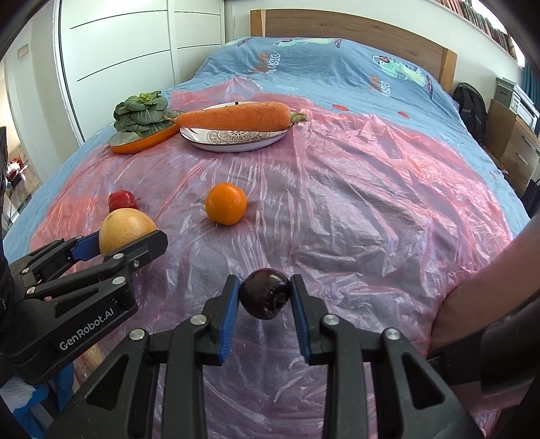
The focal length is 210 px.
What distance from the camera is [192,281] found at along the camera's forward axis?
149mm

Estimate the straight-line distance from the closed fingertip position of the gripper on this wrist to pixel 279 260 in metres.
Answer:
0.03

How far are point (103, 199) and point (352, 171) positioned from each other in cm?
31.1

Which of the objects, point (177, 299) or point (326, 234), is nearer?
point (177, 299)

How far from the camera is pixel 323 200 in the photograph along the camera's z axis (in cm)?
18.8

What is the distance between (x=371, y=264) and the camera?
0.478 ft

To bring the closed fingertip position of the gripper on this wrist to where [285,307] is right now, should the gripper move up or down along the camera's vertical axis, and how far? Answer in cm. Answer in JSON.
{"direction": "down", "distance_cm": 1.9}

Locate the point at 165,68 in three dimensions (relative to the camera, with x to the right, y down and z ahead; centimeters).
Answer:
(-58.0, -93.3, 85.6)

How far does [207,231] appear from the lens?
181mm

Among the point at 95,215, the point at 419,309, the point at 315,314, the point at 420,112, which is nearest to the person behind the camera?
the point at 315,314

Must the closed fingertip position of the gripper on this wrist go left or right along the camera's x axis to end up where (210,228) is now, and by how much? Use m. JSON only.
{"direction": "left", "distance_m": 0.049}

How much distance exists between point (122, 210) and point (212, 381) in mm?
136

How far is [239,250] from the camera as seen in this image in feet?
0.55

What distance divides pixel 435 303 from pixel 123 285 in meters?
0.22

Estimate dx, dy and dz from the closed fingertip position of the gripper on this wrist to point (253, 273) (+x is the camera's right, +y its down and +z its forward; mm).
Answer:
(-7, -10, -14)

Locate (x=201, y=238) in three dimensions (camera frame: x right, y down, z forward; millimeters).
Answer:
(-54, 11, 176)

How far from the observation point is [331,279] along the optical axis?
0.14 meters

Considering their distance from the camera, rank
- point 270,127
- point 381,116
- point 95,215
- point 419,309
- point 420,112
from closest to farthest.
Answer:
point 419,309, point 95,215, point 270,127, point 381,116, point 420,112

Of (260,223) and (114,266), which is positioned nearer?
(114,266)

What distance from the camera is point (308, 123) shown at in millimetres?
315

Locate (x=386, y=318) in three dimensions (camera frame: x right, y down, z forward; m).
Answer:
(0.089, 0.067, 0.121)

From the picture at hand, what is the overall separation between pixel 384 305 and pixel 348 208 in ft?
0.31

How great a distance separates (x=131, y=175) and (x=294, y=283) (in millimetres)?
256

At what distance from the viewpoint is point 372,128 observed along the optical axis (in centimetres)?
30.9

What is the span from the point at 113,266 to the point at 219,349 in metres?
0.07

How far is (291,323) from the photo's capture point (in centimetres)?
12.8
